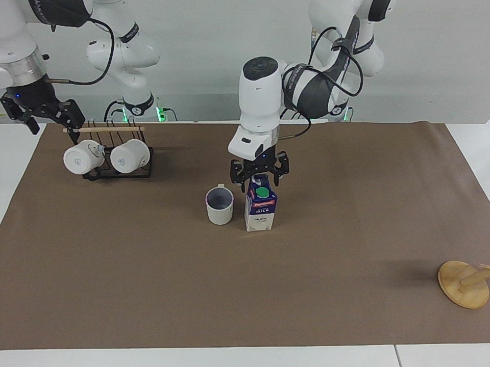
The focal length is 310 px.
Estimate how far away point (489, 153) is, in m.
1.19
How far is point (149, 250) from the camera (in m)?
0.93
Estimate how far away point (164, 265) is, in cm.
90.0
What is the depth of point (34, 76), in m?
0.55
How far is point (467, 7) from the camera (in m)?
1.54
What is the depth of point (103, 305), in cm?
83.1
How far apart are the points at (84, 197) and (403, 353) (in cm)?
102.2
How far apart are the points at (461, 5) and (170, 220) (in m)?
1.72
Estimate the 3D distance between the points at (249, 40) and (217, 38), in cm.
16.4
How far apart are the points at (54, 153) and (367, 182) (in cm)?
111.9
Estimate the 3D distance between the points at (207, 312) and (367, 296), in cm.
43.7
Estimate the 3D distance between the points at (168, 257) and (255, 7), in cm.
123.8
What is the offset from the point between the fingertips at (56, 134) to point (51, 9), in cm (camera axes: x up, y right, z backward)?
17.6, 10.4, 19.1
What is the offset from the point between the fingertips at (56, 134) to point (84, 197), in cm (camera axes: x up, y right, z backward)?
-15.5, -9.2, -32.0
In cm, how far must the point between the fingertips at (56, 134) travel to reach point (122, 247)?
38.0
